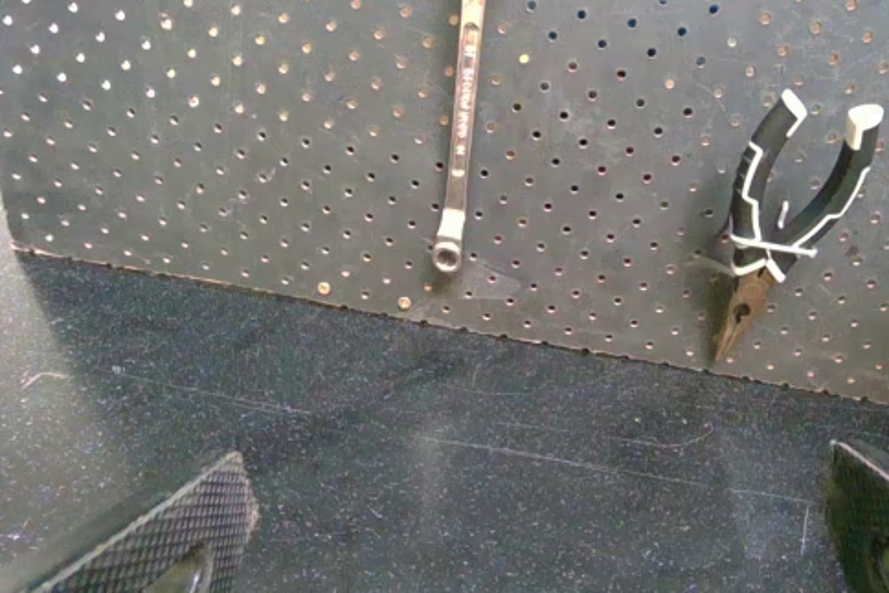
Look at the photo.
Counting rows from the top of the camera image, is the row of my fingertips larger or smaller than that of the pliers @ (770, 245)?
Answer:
larger
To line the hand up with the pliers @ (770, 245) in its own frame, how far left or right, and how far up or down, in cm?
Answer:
11.2 centimeters right, 5.2 centimeters down
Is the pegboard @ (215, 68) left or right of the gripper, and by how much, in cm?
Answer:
18.7 centimeters left
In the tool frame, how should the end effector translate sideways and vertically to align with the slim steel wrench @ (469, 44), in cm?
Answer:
4.4 centimeters left, 3.9 centimeters up
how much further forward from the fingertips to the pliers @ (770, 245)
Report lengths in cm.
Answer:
21.1 centimeters
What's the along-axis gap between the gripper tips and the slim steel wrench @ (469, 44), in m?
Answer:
0.248 meters
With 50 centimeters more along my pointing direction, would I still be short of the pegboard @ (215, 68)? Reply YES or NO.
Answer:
NO
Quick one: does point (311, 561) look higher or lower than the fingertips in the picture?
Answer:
lower
